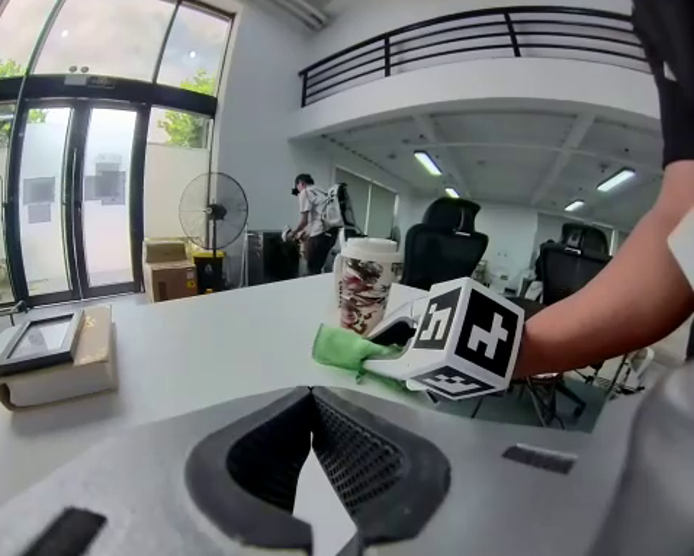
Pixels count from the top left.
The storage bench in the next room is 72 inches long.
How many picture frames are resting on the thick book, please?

One

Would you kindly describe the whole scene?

A white table in a bright, high-ceilinged room holds a patterned lidded cup and a thick book with a frame on top. An arm reaches in from the right with a gripper bearing black-and-white markers, holding a green cloth near the cup. Behind the table are glass doors, a large fan, cardboard boxes, black office chairs, a person with a backpack, and a balcony with a black railing.

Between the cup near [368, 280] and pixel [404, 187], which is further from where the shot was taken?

pixel [404, 187]

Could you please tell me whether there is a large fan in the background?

Yes, there is.

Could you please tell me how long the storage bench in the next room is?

72 inches

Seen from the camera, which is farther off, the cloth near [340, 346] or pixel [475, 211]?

pixel [475, 211]

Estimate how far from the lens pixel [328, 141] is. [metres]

3.85 m

